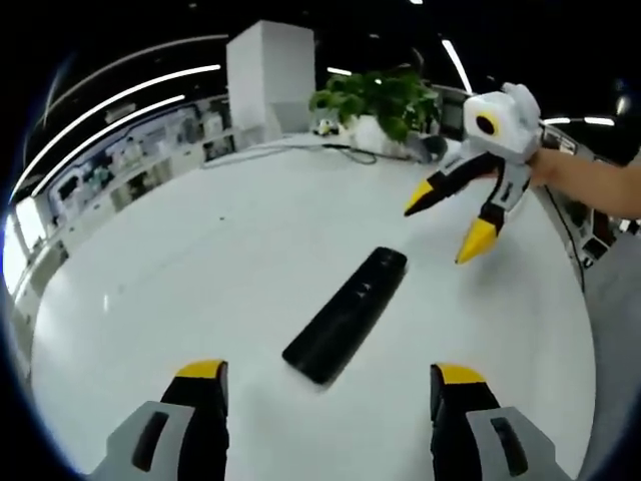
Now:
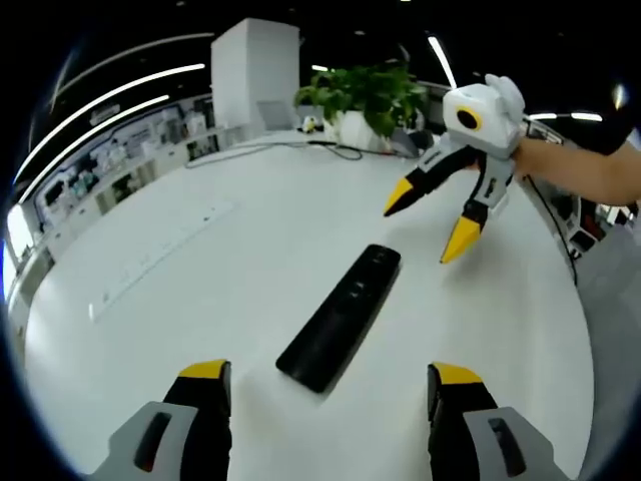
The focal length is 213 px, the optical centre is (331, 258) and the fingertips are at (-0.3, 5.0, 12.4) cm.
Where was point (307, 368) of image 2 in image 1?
[311, 360]
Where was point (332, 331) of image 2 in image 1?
[336, 326]
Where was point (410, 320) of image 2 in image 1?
[413, 320]
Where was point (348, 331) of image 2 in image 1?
[351, 327]
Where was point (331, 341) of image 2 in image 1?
[335, 336]
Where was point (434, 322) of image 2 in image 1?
[438, 323]
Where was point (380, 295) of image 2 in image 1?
[384, 295]
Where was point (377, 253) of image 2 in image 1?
[384, 255]
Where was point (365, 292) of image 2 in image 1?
[370, 291]
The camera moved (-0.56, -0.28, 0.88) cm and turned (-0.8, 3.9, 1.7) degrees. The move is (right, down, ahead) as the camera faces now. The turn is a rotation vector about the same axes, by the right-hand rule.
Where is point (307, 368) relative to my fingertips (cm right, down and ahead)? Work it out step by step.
Match in image 1: (311, 360)
Lens distortion: too large to triangulate
Estimated depth ≈ 13.0 cm
Right of the camera ≈ -1.6 cm
Down from the camera ≈ 7.4 cm
Offset = (right, down, depth) - fingertips = (-1.6, 7.4, 13.0) - (-0.3, 5.0, 12.4) = (-1.3, 2.4, 0.6) cm
Between the fingers? no
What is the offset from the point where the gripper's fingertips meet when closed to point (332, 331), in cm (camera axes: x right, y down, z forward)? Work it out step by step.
Match in image 1: (336, 326)
Lens distortion: small
Corrected for the turn = (336, 326) rotated by (0.8, -3.9, -1.7) degrees = (323, 323)
Shift in x = 323 - 332 = -9 px, too small to triangulate
Estimated depth ≈ 15.2 cm
Right of the camera ≈ 0.1 cm
Down from the camera ≈ 5.4 cm
Offset = (right, down, depth) - fingertips = (0.1, 5.4, 15.2) - (-0.3, 5.0, 12.4) = (0.4, 0.4, 2.8) cm
Between the fingers? no
